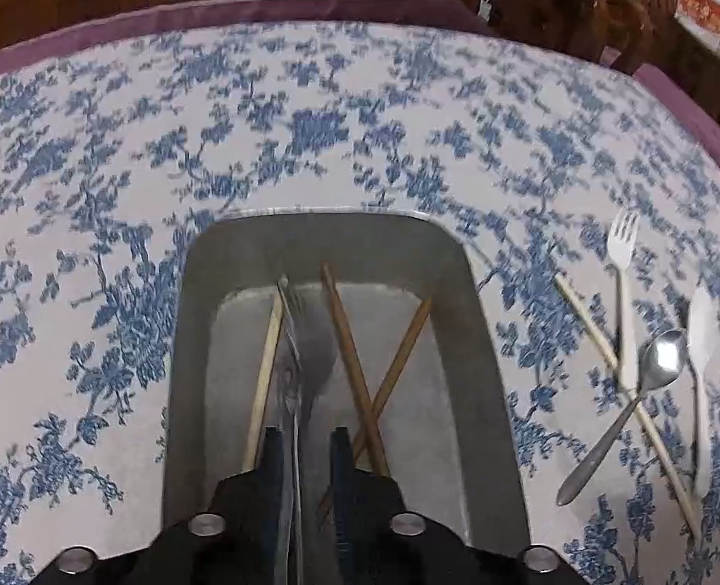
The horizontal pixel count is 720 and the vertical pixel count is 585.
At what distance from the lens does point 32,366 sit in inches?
7.23

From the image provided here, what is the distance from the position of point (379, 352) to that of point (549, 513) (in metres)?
0.120

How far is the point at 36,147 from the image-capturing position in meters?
0.295

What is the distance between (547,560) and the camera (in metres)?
0.064

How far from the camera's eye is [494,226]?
0.285m

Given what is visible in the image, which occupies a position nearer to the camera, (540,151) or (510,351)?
(510,351)

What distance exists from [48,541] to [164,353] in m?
0.113

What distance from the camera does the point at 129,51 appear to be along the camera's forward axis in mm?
415

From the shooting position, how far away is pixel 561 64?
534 millimetres

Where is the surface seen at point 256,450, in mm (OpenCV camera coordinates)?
(-45, 70, 178)

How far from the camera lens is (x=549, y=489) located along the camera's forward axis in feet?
0.606

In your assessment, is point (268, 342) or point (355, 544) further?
point (268, 342)

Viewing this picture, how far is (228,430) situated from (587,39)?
2.727ft

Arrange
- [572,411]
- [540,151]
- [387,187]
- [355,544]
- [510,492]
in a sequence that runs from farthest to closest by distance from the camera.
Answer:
[540,151] > [387,187] > [572,411] > [510,492] > [355,544]

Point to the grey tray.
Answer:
(196, 348)

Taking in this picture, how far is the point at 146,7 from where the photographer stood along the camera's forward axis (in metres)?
0.857

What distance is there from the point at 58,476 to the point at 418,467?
172 mm

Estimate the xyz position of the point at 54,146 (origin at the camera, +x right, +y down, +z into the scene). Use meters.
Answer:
(-0.261, -0.137, 0.296)
